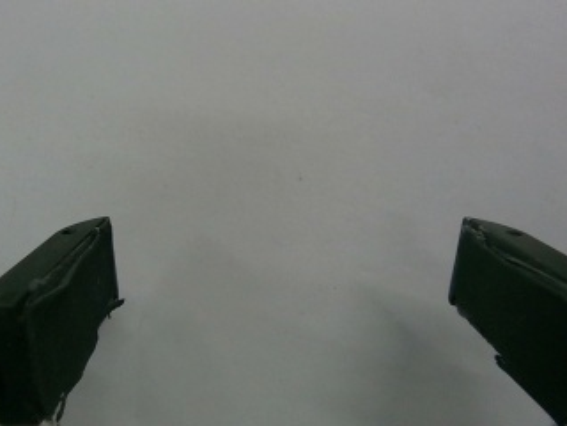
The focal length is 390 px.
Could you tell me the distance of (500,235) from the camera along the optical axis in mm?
83

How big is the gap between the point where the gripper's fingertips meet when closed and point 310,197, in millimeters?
31

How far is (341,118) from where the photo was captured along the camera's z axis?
0.519 feet

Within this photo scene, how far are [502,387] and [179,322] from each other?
0.313 ft

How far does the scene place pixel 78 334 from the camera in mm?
71

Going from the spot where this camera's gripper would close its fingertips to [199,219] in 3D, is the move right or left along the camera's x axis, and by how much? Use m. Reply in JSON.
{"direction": "left", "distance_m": 0.028}

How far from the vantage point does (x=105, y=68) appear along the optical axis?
160mm

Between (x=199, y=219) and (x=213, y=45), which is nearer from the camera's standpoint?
(x=199, y=219)

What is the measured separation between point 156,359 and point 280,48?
5.47 inches

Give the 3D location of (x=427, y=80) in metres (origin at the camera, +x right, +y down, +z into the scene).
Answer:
(0.062, -0.057, 0.173)

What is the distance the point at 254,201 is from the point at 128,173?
0.047 m

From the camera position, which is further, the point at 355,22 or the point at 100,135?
the point at 355,22

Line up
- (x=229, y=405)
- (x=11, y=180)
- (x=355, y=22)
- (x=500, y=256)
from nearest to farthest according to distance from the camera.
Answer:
(x=500, y=256) → (x=229, y=405) → (x=11, y=180) → (x=355, y=22)

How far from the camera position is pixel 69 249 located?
72 millimetres

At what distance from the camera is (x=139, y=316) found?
113mm

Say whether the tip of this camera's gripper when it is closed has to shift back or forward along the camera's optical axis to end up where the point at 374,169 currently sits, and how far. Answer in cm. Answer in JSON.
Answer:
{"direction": "forward", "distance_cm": 3.5}

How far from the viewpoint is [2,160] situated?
133 millimetres

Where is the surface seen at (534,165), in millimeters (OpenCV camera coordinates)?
(95, -18, 156)

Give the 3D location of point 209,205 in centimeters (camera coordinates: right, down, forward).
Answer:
(-2.6, -0.3, 13.3)

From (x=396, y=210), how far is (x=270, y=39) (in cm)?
9.9

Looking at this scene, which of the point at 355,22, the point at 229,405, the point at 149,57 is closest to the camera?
the point at 229,405

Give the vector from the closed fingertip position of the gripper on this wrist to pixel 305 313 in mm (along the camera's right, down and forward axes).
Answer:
(8, 24, 7)

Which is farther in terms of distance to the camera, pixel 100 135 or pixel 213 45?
pixel 213 45

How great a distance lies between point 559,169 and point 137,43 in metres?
0.182

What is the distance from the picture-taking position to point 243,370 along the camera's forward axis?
0.110 metres

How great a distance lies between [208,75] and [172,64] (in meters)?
0.017

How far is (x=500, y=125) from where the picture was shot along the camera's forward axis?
16.4cm
